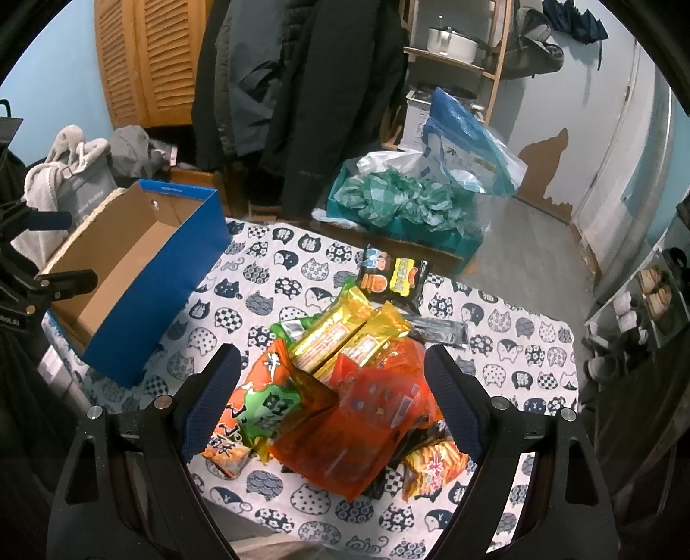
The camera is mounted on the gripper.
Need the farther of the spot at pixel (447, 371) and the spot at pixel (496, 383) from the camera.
Seen from the camera, of the spot at pixel (447, 371) and the spot at pixel (496, 383) the further one is the spot at pixel (496, 383).
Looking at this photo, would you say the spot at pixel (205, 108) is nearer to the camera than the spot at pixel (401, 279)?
no
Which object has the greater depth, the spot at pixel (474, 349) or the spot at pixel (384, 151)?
Given the spot at pixel (474, 349) and the spot at pixel (384, 151), the farther one from the lens is the spot at pixel (384, 151).
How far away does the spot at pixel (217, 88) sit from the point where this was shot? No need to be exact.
The distance from the camera to the spot at pixel (217, 88) is 502mm.
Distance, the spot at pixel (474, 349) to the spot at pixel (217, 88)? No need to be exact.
The direct distance between the spot at pixel (474, 349) and the spot at pixel (217, 88) works out to 792mm.
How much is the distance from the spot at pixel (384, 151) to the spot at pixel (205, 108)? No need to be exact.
The straight-line distance between the spot at pixel (384, 151) and the spot at pixel (205, 108) is 509mm.
